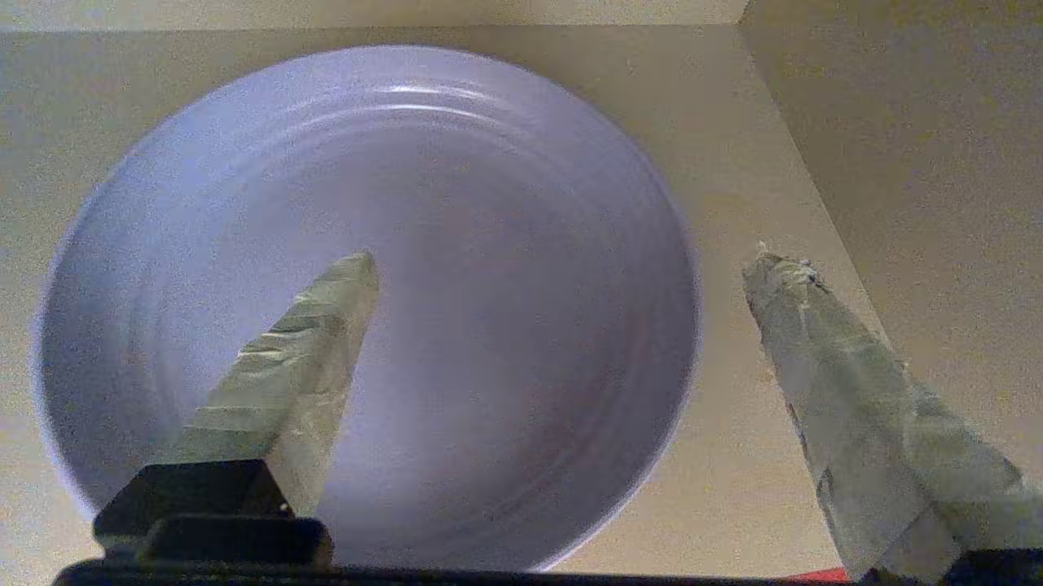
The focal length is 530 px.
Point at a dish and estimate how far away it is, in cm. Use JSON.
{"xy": [455, 268], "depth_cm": 21.1}
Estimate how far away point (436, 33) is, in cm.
27.3
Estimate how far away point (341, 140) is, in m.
0.230
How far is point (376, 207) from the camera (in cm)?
22.0
